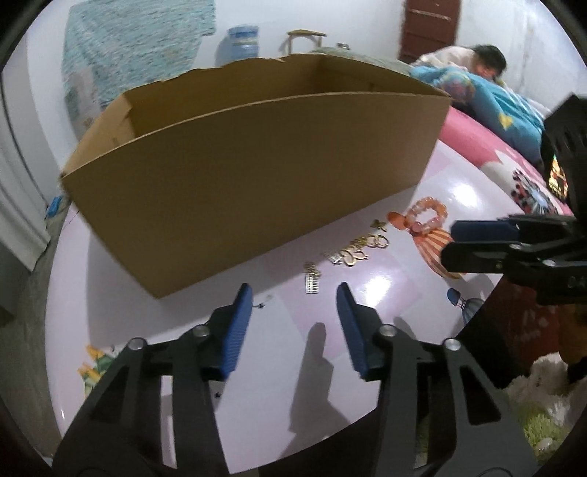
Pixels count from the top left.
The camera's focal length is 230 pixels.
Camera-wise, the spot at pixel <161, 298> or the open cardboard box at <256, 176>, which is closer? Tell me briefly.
The open cardboard box at <256, 176> is in front.
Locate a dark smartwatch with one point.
I don't see a dark smartwatch.
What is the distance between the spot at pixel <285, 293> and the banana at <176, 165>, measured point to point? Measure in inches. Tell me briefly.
This image doesn't seem to have a banana in it.
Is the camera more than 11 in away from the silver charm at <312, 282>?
no
